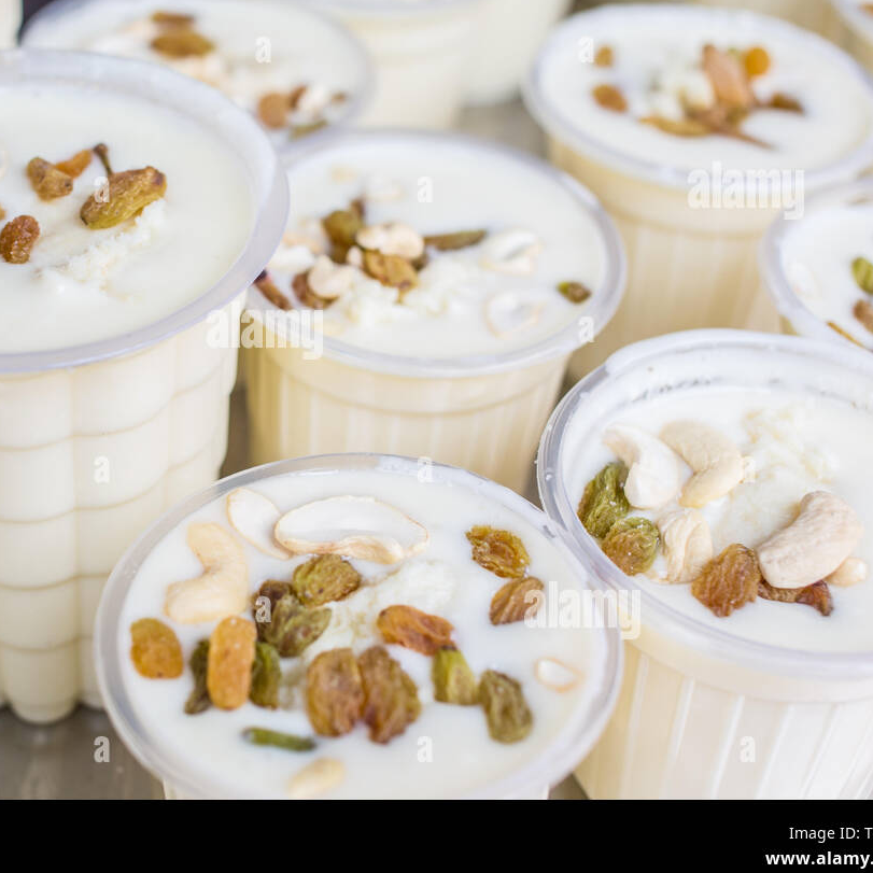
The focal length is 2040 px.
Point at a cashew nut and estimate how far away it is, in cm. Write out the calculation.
Location: (212, 580)
Endpoints: (196, 623), (226, 531)
Apparent size = √((226 - 196)² + (623 - 531)²) = 97 px
Actual size ≈ 1.7 cm
Distance = focal length × actual size / apparent size = 2040 × 1.7 / 97 = 35.8 cm
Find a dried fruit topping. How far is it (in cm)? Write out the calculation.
Location: (386, 695)
Endpoints: (377, 645), (394, 736)
Apparent size = √((394 - 377)² + (736 - 645)²) = 93 px
Actual size ≈ 1.5 cm
Distance = focal length × actual size / apparent size = 2040 × 1.5 / 93 = 32.9 cm
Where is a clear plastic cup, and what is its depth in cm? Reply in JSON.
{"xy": [28, 425], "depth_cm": 36.8}
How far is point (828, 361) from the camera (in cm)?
40.9
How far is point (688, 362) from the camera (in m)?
0.409
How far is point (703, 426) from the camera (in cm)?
39.6
